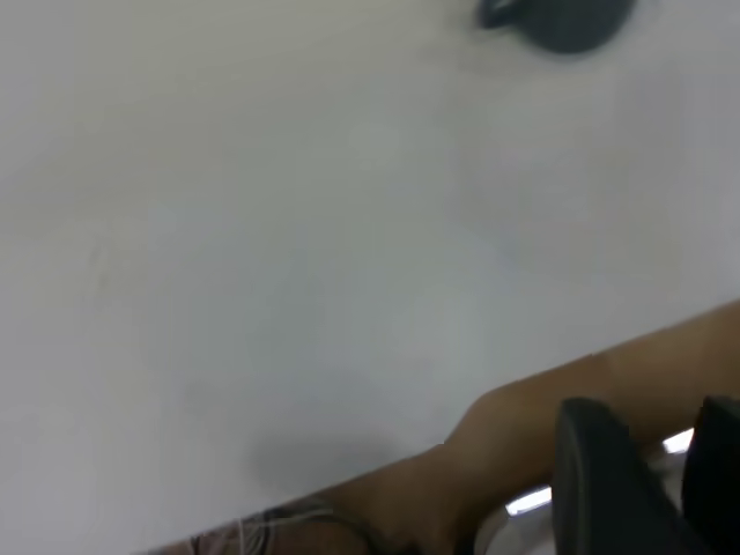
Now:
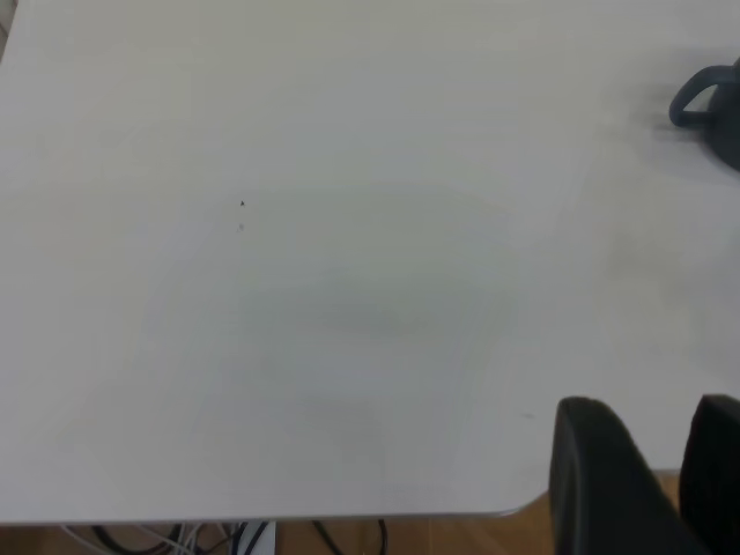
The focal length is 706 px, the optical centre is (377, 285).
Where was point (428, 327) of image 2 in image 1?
[323, 307]
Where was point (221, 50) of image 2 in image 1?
[16, 66]
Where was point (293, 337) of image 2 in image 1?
[203, 356]
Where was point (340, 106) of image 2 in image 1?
[165, 97]
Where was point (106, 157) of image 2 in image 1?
out of view
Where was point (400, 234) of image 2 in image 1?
[270, 221]
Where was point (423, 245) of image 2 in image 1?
[295, 226]
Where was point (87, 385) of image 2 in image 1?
[32, 463]
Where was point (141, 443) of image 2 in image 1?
[104, 497]
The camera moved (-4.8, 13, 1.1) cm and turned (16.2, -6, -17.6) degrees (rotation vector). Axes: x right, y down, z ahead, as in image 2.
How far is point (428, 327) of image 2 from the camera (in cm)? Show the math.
In image 1: (323, 307)
Lens distortion: small
With the camera's turn undone = (323, 307) rotated by (-16.2, 6, 17.6) degrees = (360, 504)
Parallax in y = 504 - 327 = 177 px
Pixels from centre = 504 - 285 = 219 px
Depth = (focal length * move down - pixels from centre * move ahead) / parallax = (706 * 13 - 219 * 1.1) / 177 = (9178 - 240.9) / 177 = 8937.1 / 177 = 50.5 cm
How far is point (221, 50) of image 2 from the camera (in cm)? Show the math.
In image 1: (16, 66)
Lens distortion: small
With the camera's turn undone = (16, 66) rotated by (-16.2, 6, 17.6) degrees = (167, 197)
Parallax in y = 197 - 50 = 147 px
Pixels from centre = 197 - 285 = -88 px
Depth = (focal length * move down - pixels from centre * move ahead) / parallax = (706 * 13 - (-88) * 1.1) / 147 = (9178 - (-96.8)) / 147 = 9274.8 / 147 = 63.1 cm
